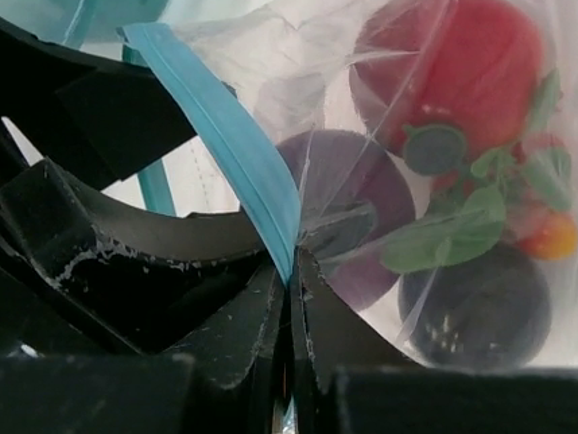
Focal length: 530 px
[request] Say whether the spot at column 225, row 278 is located less than 27 centimeters from the camera that shot this. (yes/no)
[reply] Yes.
[request] Which is closer: the spot at column 14, row 307, the spot at column 232, row 344?
[reply] spot at column 232, row 344
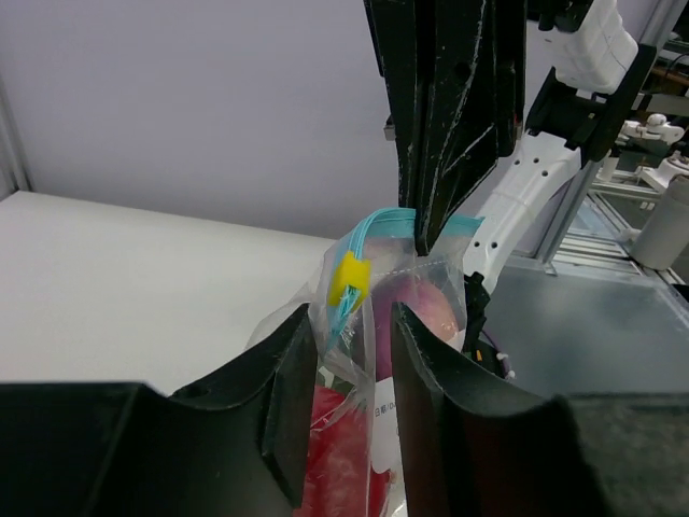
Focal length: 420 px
[request] Say whether the spot at column 135, row 41 is located less than 40 centimeters from the camera that shot this. (yes/no)
[reply] No.
[request] Which is closer: the spot at column 515, row 169, the yellow slider seen at column 349, row 280?
[reply] yellow slider seen at column 349, row 280
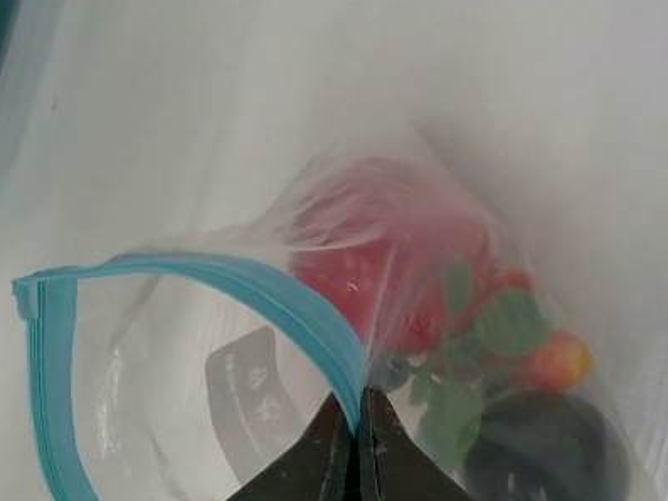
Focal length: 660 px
[request] Say whether the spot at column 106, row 172 is located less than 70 centimeters from the camera that shot this. (yes/no)
[reply] Yes.
[request] Which is closer: the spot at column 502, row 454, the spot at column 408, row 84?
[reply] spot at column 502, row 454
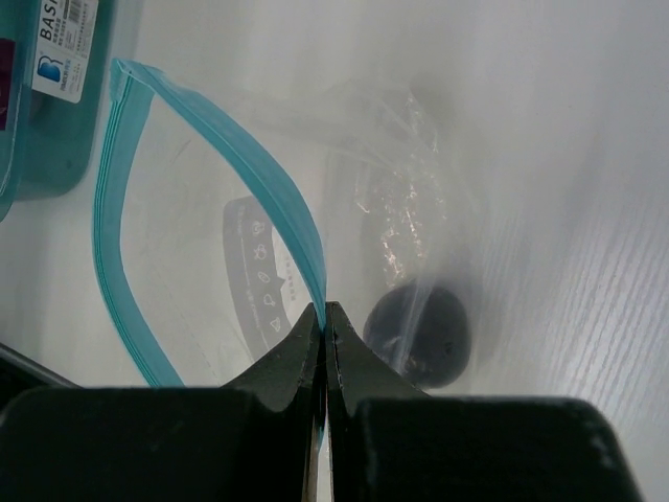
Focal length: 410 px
[request] Say whether the spot at column 183, row 309 is located less than 25 centimeters from the camera that shot this. (yes/no)
[reply] No.
[request] Which is closer: the spot at column 256, row 100, the spot at column 505, row 235?
[reply] spot at column 505, row 235
